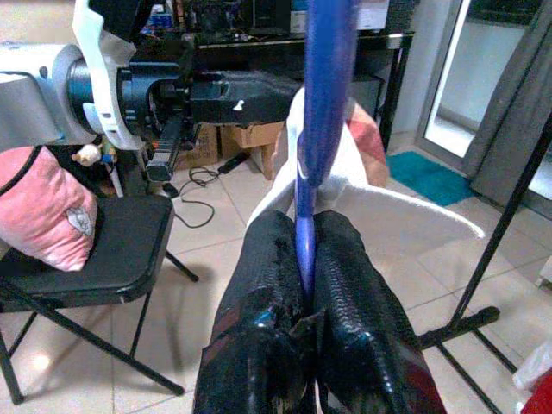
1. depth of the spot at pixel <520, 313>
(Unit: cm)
about 102.0cm
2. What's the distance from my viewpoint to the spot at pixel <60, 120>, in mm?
about 202mm
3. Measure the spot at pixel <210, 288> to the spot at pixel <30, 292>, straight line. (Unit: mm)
about 505mm
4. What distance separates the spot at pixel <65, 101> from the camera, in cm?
about 19.2cm
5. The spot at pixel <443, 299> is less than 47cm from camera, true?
nope
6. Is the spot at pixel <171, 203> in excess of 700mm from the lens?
yep
